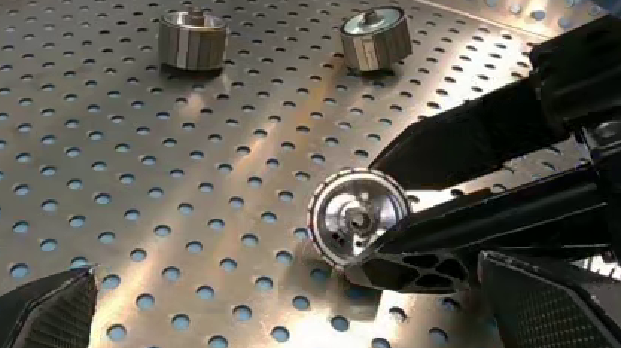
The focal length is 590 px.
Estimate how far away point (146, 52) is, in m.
0.323
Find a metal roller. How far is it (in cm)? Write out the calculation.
Pixel: (192, 37)
Opposite edges: (160, 39), (225, 39)
Size in pixels = 225 - 160 = 65 px
Physical size: about 3.3 cm
Depth = focal length * physical size / size in pixels = 590 * 3.3 / 65 = 30.0 cm
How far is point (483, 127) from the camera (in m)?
0.196
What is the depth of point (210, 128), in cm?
27.7
